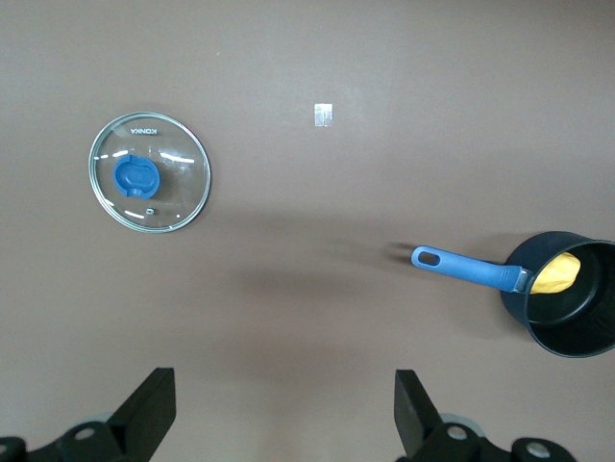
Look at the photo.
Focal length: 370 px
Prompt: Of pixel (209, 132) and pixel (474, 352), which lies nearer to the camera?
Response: Pixel (209, 132) and pixel (474, 352) differ in depth, and the closer of them is pixel (209, 132).

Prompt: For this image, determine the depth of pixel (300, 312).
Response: The camera sees pixel (300, 312) at a depth of 58.1cm.

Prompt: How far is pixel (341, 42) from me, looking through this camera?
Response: From the lens, pixel (341, 42) is about 49.1cm away.

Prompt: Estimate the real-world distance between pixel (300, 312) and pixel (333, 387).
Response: Taking depth into account, pixel (300, 312) and pixel (333, 387) are 14.4cm apart.

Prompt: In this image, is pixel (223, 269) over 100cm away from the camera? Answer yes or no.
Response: No.

